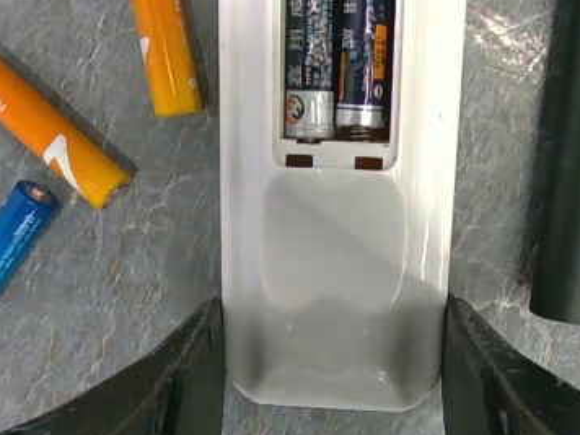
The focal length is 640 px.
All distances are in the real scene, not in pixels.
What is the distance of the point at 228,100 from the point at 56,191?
52mm

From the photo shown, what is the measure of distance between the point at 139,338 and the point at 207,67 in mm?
67

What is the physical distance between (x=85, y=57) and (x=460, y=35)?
3.27 inches

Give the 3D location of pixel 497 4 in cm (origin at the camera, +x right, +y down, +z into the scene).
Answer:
(4.5, -4.6, 13.5)

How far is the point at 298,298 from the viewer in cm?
13.5

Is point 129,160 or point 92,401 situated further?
point 129,160

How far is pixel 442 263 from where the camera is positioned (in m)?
0.133

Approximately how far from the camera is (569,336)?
14.6cm

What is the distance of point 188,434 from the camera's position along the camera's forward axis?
0.344 feet

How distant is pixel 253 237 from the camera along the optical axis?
134 mm

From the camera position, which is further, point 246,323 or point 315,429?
point 315,429

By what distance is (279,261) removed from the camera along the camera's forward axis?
0.134 m

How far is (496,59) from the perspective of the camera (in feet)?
0.448

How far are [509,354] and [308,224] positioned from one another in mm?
47

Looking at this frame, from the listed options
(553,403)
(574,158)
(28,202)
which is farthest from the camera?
(28,202)

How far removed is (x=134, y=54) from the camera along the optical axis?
0.147 metres

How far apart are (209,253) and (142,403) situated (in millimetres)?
67

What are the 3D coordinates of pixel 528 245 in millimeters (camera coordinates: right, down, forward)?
(55, 6, 143)

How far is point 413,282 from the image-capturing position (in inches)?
5.20

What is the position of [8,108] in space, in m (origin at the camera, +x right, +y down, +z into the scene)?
(-0.060, -0.023, 0.143)

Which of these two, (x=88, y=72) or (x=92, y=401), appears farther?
(x=88, y=72)

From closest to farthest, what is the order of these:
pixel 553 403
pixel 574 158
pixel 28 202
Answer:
pixel 553 403 → pixel 574 158 → pixel 28 202
